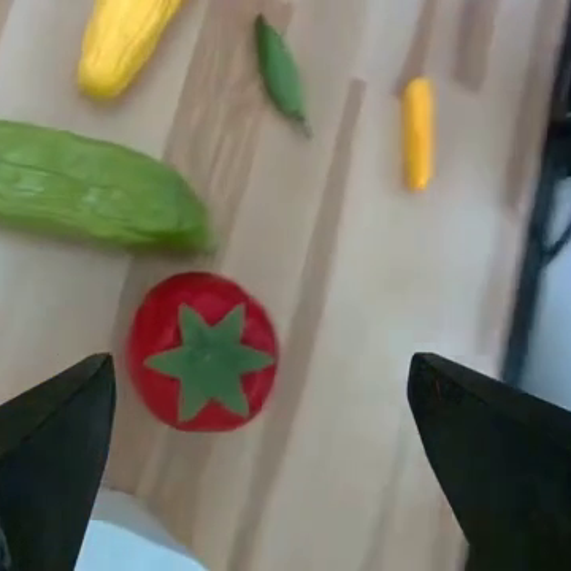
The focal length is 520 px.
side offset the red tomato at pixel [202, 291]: 1.6 cm to the left
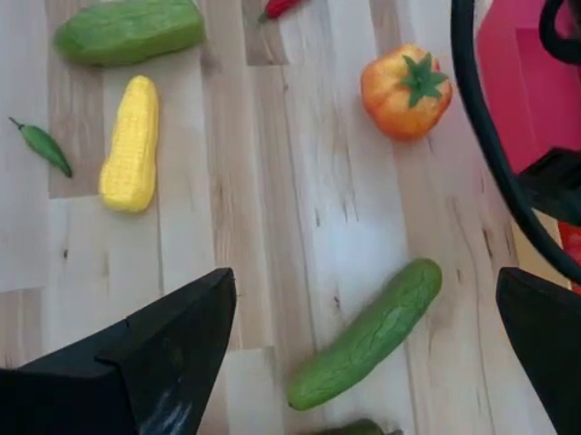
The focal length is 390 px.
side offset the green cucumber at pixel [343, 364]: 0.2 cm to the left
